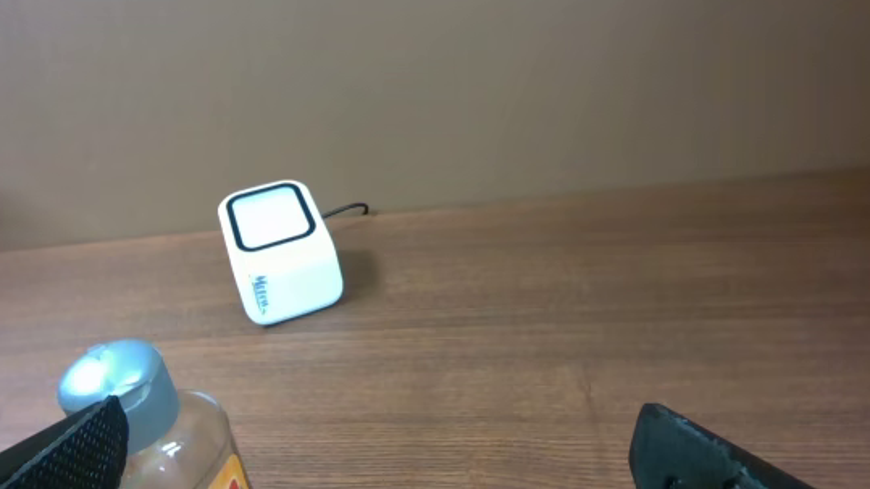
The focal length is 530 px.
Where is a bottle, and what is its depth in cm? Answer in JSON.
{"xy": [184, 488], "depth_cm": 16.9}
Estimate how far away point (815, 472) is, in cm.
26.4
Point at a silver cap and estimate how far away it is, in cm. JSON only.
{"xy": [120, 368], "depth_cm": 16.0}
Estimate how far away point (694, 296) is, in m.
0.403
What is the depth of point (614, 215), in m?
0.538
